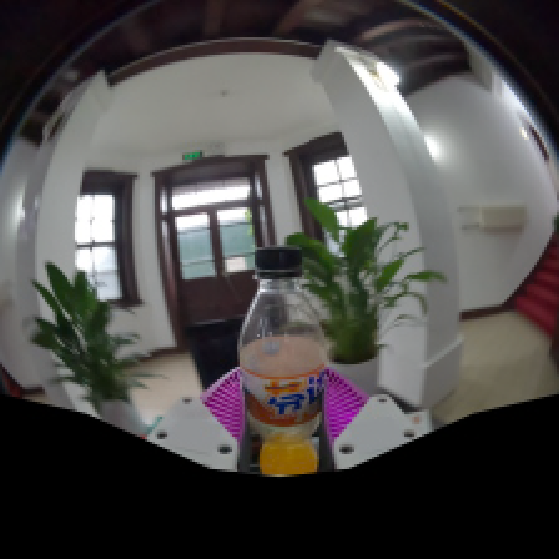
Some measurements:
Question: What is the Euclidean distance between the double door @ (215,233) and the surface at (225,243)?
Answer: Best guess: 0.28 m.

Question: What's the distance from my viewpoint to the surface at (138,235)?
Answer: Looks like 3.37 m.

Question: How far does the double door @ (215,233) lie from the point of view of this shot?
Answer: Its depth is about 4.08 m.

